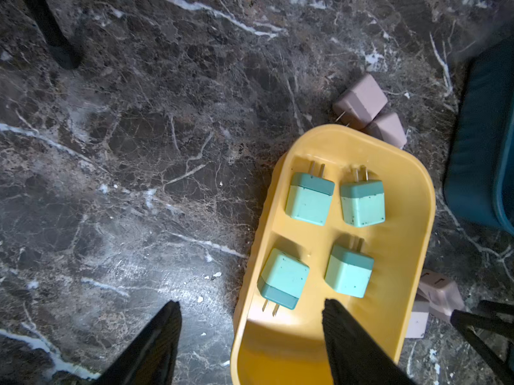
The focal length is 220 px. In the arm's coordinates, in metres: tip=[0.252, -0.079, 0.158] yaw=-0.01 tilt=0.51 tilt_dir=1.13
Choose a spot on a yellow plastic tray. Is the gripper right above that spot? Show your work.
Yellow plastic tray: at (278, 353)
Going straight down, the gripper lands at: (220, 237)
Gap right in the picture: about 0.063 m
Gap up in the picture: about -0.126 m
Picture right, in the arm's axes = (cos(yaw), sin(yaw)) = (cos(-0.01), sin(-0.01)) = (1.000, -0.010)
Picture up, in the arm's axes = (-sin(yaw), cos(yaw)) = (0.010, 1.000)
Move = gap right * picture right + gap up * picture up = 0.063 * (1.000, -0.010) + (-0.126) * (0.010, 1.000) = (0.062, -0.127) m
New position = tip + move = (0.252, -0.079) + (0.062, -0.127) = (0.314, -0.206) m
Length of the move = sqrt(0.062^2 + (-0.127)^2) = 0.141 m
Lined up (within 0.02 m)? 0.141 >= 0.02, so no
